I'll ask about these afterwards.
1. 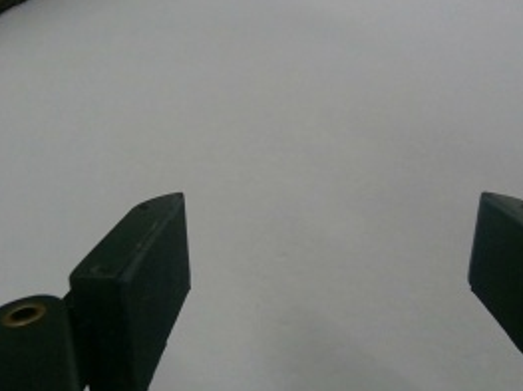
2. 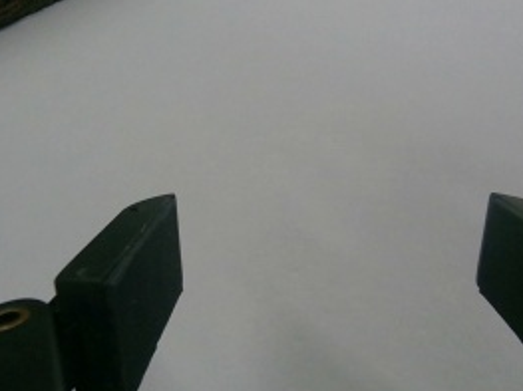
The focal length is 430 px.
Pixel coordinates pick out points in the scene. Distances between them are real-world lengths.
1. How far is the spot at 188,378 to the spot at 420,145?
Straight line: 0.160 m.
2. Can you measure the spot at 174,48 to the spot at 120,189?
I'd say 0.120 m.
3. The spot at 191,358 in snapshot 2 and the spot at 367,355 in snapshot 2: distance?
Close to 0.072 m.
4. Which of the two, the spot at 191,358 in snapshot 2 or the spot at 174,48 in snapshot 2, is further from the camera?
The more distant is the spot at 174,48 in snapshot 2.
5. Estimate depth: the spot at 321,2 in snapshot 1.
Depth: 0.294 m.
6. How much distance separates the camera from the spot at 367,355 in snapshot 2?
Close to 0.169 m.
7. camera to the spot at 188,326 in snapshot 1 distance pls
The spot at 188,326 in snapshot 1 sits about 0.185 m away.
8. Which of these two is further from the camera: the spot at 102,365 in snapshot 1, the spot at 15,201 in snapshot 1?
The spot at 15,201 in snapshot 1 is the farther one.
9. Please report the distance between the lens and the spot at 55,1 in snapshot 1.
The depth is 0.352 m.
